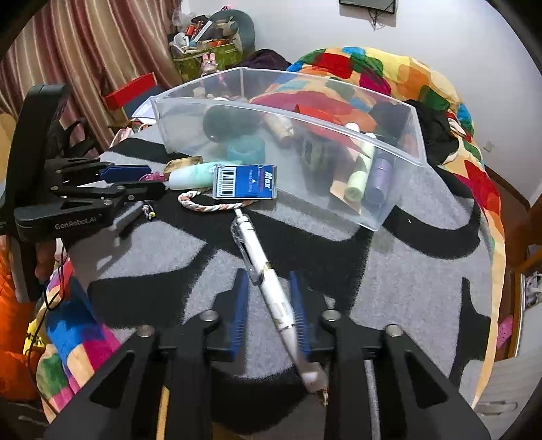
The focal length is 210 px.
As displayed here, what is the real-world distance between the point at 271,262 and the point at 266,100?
25.7cm

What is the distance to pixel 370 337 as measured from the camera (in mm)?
63

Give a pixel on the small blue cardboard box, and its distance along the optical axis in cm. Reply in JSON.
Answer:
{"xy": [245, 181], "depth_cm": 16.1}

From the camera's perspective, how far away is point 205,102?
0.148 m

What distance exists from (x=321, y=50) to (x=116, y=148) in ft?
2.753

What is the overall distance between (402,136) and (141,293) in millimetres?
294

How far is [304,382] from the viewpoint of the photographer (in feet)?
0.271

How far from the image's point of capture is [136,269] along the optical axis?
0.431ft

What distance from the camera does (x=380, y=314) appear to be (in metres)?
0.112

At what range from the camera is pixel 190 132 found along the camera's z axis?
0.188m

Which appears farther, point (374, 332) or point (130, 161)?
point (130, 161)

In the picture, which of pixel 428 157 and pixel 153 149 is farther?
pixel 428 157

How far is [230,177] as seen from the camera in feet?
0.534

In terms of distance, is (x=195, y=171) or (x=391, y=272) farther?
(x=195, y=171)

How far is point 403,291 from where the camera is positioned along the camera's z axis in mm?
120

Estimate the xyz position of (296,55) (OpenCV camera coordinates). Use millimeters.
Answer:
(258, -1423, 1314)

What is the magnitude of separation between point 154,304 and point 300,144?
0.145 metres

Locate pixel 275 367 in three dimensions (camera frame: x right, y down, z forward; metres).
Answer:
(0.005, 0.077, 0.094)
